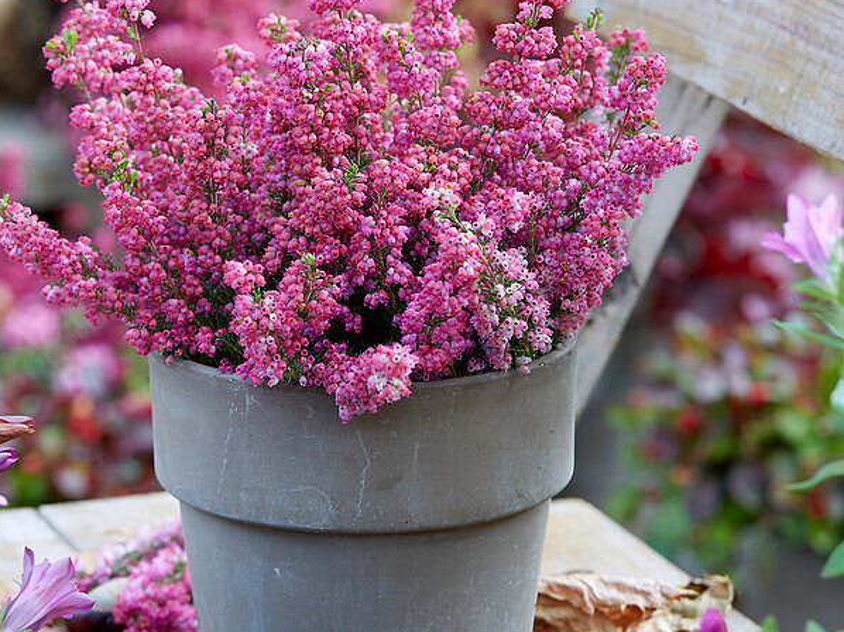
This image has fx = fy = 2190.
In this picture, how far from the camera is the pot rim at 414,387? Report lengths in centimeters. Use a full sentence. Measured from the camera, the pot rim at 414,387 is 71.5 cm away.
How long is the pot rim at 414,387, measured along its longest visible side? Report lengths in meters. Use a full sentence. The estimated length of the pot rim at 414,387 is 0.139 m.
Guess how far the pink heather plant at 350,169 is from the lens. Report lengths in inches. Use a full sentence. Measured from the camera, the pink heather plant at 350,169 is 28.2 in away.
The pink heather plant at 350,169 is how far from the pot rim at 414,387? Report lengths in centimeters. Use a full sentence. A string stretched from the pot rim at 414,387 to the pink heather plant at 350,169 would measure 7.4 cm.
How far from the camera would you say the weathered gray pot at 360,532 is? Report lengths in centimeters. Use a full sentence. Measured from the camera, the weathered gray pot at 360,532 is 72.5 cm away.
